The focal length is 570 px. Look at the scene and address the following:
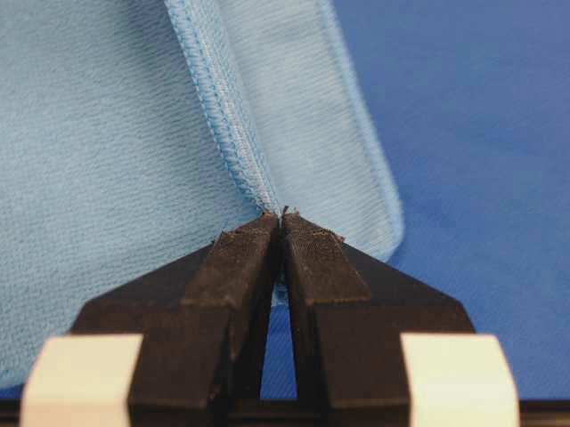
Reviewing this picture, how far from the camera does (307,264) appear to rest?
0.12m

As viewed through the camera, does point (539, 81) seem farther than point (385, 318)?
Yes

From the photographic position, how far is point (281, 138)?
18.8cm

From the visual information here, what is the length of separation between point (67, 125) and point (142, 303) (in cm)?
11.9

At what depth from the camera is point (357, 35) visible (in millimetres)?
193

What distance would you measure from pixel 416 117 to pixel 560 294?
7.3cm

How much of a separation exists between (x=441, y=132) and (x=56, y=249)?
132 millimetres

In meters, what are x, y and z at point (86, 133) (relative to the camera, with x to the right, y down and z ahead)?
(-0.064, -0.026, 0.191)

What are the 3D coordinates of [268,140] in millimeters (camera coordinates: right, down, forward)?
(-2, -23, 188)

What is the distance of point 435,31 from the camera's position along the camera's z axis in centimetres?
19.1

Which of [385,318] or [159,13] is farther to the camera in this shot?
[159,13]

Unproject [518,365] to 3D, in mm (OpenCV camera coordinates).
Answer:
(76, 49, 177)

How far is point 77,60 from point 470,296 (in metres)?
0.15

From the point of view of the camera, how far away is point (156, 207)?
0.609ft

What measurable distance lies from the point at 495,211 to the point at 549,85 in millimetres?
46

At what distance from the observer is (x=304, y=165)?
0.612 ft

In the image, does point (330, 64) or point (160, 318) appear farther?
point (330, 64)

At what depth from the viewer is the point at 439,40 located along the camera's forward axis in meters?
0.19

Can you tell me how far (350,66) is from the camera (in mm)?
191

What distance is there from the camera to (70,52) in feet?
0.64

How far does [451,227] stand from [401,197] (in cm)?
1.9
